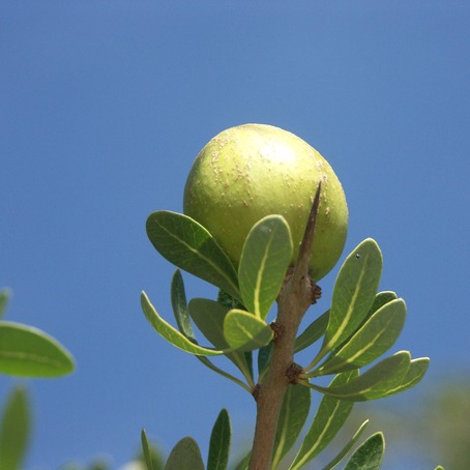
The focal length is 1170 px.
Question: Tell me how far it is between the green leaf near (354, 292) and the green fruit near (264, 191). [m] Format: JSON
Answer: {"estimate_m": 0.033}

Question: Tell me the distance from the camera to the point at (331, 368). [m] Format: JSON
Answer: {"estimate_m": 0.282}

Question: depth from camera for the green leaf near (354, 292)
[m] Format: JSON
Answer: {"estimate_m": 0.279}

